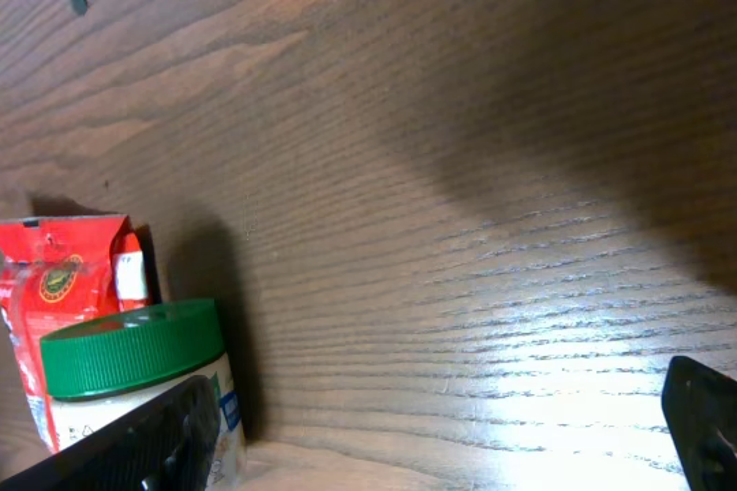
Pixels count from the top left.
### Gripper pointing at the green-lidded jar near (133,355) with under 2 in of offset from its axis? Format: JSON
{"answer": false}

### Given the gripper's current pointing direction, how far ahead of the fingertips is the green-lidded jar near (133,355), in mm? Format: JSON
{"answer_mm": 63}

